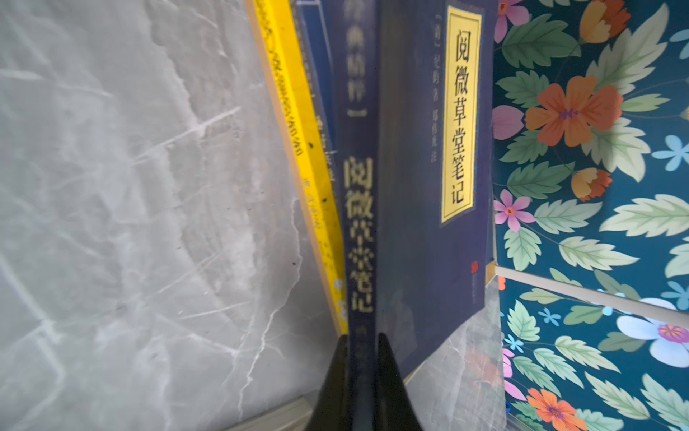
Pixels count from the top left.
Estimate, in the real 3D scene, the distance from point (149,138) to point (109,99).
Close to 0.7 in.

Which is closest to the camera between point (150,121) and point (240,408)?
The nearer one is point (150,121).

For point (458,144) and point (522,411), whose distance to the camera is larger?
My answer is point (522,411).

